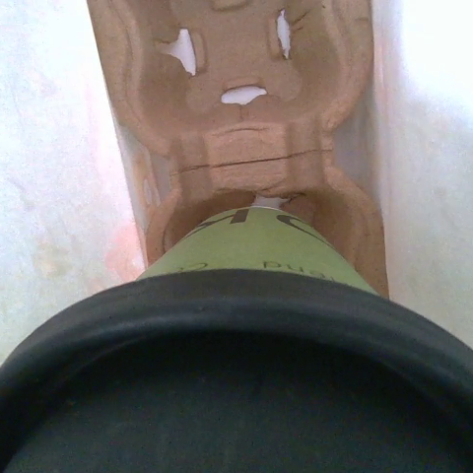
(1) If the gripper's fingertips are the origin and the axes are the camera's (x right, y down, z forward), what are the black lid's coordinates in inches?
Solution: (0.0, -0.6, -1.4)
(2) Where does the takeout coffee lie, in inches, relative to the point between the gripper's closed fingertips? Use camera axes x right, y down, z forward.
Solution: (0.1, -1.2, 0.1)
(3) Using the camera's axis convention (x right, y down, z forward), give the vector in inches that goes from the gripper's fingertips to the brown cardboard cup carrier.
Solution: (0.0, -4.0, 3.8)
